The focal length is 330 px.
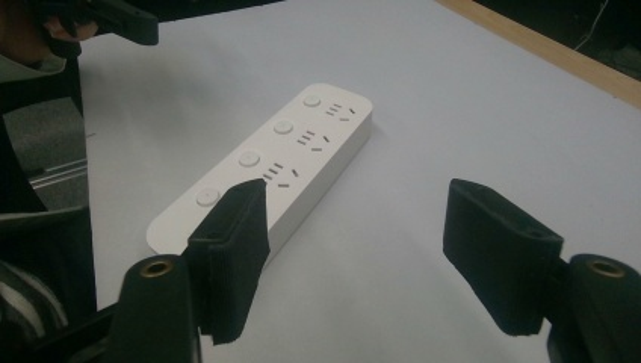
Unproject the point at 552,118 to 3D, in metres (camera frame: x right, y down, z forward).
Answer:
(0.237, -0.064, 0.332)

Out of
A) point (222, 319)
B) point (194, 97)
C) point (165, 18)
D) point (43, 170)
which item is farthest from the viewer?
point (43, 170)

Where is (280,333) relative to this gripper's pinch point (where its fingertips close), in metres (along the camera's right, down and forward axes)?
(-0.032, 0.084, 0.083)

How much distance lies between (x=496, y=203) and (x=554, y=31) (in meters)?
1.979

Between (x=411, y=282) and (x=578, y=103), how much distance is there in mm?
294

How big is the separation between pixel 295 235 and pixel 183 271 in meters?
0.176

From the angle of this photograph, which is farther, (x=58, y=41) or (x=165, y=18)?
(x=165, y=18)

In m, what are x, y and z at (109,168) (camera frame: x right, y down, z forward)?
(-0.182, -0.011, 0.282)

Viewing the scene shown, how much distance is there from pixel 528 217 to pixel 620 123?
0.363 m

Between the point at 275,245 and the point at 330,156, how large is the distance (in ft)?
0.253

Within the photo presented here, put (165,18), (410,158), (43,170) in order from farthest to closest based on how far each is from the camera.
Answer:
(43,170) → (165,18) → (410,158)

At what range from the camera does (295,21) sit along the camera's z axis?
1.555ft

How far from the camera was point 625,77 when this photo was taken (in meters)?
0.378

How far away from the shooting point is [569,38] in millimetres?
1567

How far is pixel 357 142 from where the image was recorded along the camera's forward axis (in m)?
0.284

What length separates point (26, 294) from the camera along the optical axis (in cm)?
24.7

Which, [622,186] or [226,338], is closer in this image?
[226,338]

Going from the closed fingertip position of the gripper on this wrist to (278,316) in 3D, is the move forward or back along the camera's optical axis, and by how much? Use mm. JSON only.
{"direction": "forward", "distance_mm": 89}

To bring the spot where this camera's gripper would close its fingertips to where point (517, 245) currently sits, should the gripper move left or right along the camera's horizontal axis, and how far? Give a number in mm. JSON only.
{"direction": "right", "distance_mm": 34}

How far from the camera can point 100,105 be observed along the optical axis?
13.38 inches

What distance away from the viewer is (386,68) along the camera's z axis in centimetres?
39.2

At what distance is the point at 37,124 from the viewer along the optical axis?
4.651ft

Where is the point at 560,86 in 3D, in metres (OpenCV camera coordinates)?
(0.271, -0.106, 0.368)

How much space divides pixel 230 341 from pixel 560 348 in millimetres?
67

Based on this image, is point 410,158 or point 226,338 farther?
point 410,158

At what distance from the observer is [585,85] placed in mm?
370

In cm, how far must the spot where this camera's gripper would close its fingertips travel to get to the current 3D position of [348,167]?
17.5
